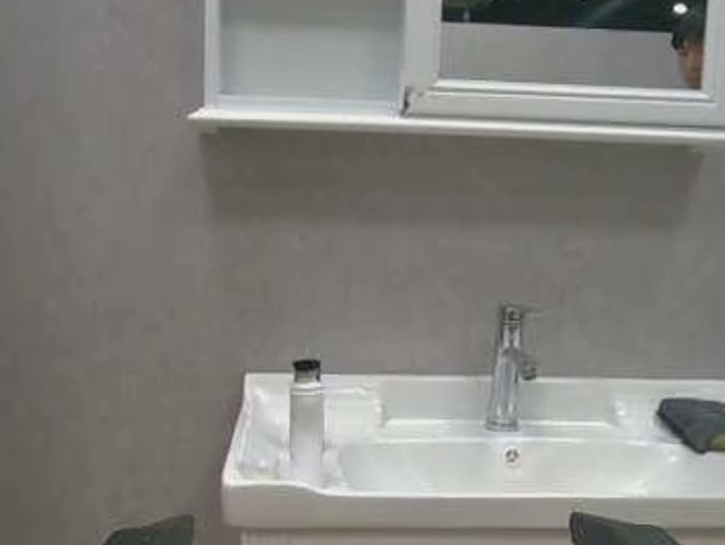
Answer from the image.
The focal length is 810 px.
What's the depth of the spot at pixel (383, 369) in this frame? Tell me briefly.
Depth: 1.28 m.
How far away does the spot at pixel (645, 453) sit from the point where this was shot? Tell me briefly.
1.19 m.
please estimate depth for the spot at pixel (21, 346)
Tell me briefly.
Looks like 1.24 m.
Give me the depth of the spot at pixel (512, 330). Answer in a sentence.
The spot at pixel (512, 330) sits about 1.20 m away.
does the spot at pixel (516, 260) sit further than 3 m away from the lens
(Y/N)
N.
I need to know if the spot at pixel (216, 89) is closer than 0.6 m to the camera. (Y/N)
N.
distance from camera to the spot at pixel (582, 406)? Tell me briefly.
Around 1.29 m.
